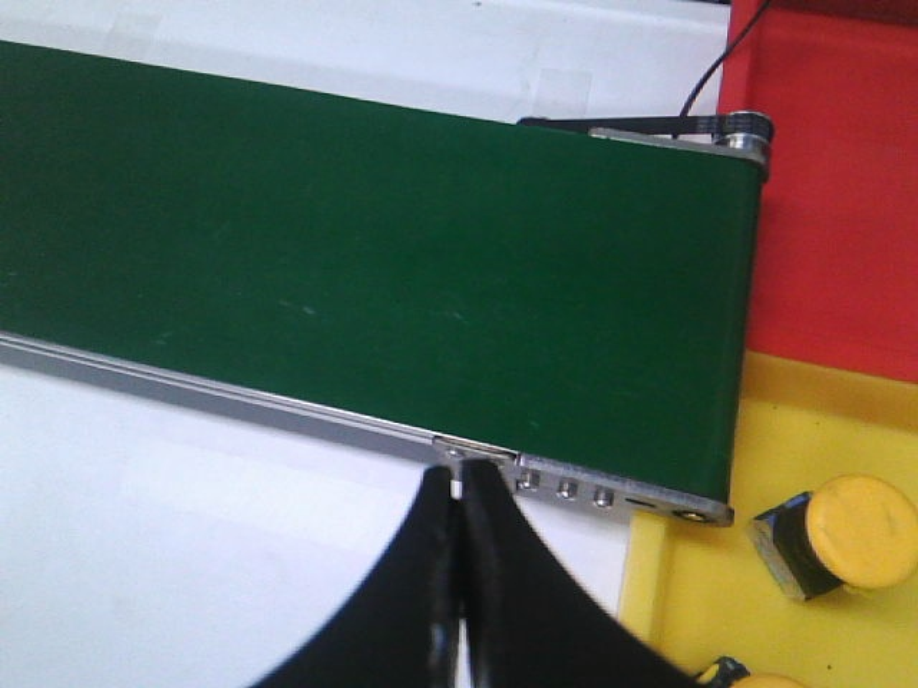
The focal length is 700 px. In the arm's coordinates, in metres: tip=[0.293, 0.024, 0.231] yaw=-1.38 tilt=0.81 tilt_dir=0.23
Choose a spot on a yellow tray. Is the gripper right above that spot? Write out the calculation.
Yellow tray: pixel (703, 598)
Spot straight below the gripper: (491, 603)
Gap right in the image ≈ 0.090 m
Gap up in the image ≈ 0.006 m
Image right, in the arm's axes = (cos(yaw), sin(yaw)) = (cos(-1.38), sin(-1.38)) = (0.190, -0.982)
Image up, in the arm's axes = (-sin(yaw), cos(yaw)) = (0.982, 0.190)
Move = gap right * image right + gap up * image up = 0.090 * (0.190, -0.982) + 0.006 * (0.982, 0.190) = (0.023, -0.087) m
Goal = tip + move = (0.293, 0.024) + (0.023, -0.087) = (0.316, -0.063) m
Length of the move = sqrt(0.023^2 + (-0.087)^2) = 0.090 m
Lined up (within 0.02 m)? 0.090 >= 0.02, so no
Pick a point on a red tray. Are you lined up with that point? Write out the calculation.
Red tray: pixel (826, 65)
Spot straight below the gripper: (491, 603)
Gap right in the image ≈ 0.203 m
Gap up in the image ≈ 0.290 m
Image right, in the arm's axes = (cos(yaw), sin(yaw)) = (cos(-1.38), sin(-1.38)) = (0.190, -0.982)
Image up, in the arm's axes = (-sin(yaw), cos(yaw)) = (0.982, 0.190)
Move = gap right * image right + gap up * image up = 0.203 * (0.190, -0.982) + 0.290 * (0.982, 0.190) = (0.323, -0.144) m
Goal = tip + move = (0.293, 0.024) + (0.323, -0.144) = (0.616, -0.120) m
Length of the move = sqrt(0.323^2 + (-0.144)^2) = 0.354 m
Lined up (within 0.02 m)? 0.354 >= 0.02, so no
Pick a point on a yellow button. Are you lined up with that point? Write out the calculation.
Yellow button: pixel (862, 522)
Spot straight below the gripper: (491, 603)
Gap right in the image ≈ 0.128 m
Gap up in the image ≈ 0.023 m
Image right, in the arm's axes = (cos(yaw), sin(yaw)) = (cos(-1.38), sin(-1.38)) = (0.190, -0.982)
Image up, in the arm's axes = (-sin(yaw), cos(yaw)) = (0.982, 0.190)
Move = gap right * image right + gap up * image up = 0.128 * (0.190, -0.982) + 0.023 * (0.982, 0.190) = (0.047, -0.121) m
Goal = tip + move = (0.293, 0.024) + (0.047, -0.121) = (0.340, -0.097) m
Length of the move = sqrt(0.047^2 + (-0.121)^2) = 0.130 m
Lined up (within 0.02 m)? 0.130 >= 0.02, so no
